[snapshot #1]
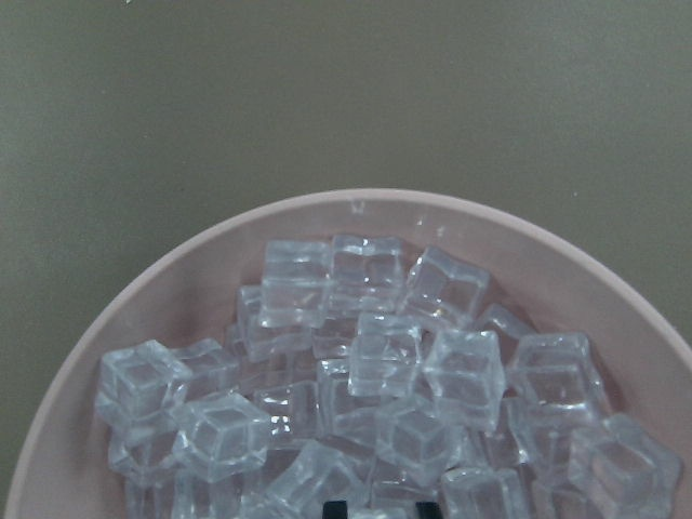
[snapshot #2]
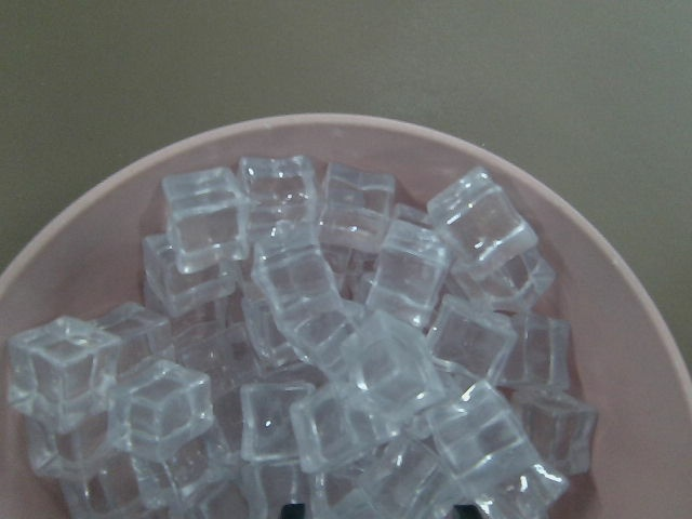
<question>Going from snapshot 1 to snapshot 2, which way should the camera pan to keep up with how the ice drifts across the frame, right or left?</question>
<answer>Left</answer>
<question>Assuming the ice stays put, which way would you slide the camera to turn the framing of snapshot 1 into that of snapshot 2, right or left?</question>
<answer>Right</answer>
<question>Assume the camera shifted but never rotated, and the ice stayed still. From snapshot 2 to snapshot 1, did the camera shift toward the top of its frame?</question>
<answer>Yes</answer>
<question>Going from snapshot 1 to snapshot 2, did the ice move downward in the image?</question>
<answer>No</answer>
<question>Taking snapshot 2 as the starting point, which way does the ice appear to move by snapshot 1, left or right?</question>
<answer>Right</answer>
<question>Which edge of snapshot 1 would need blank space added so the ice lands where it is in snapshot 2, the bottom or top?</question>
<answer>Bottom</answer>
